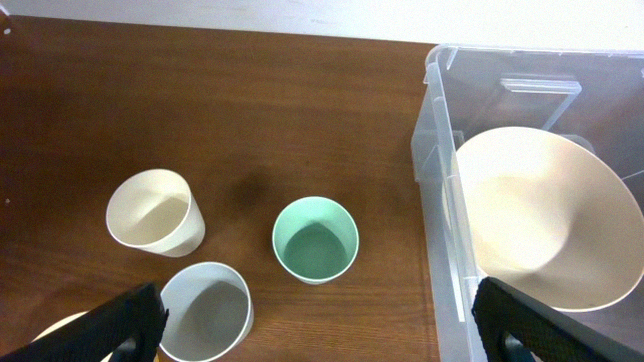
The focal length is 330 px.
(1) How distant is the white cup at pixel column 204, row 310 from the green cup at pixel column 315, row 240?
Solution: Approximately 13.6 centimeters
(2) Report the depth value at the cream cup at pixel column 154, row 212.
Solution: Approximately 34.1 centimeters
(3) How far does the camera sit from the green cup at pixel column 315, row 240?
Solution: Approximately 36.4 centimeters
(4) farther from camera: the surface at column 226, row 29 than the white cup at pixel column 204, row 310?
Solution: Yes
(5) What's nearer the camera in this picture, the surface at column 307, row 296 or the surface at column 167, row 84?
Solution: The surface at column 307, row 296
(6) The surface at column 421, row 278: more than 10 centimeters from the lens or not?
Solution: Yes
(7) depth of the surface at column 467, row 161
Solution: Approximately 36.1 centimeters
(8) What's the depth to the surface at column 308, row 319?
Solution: Approximately 33.7 centimeters
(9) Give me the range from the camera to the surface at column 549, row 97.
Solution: Approximately 36.9 centimeters
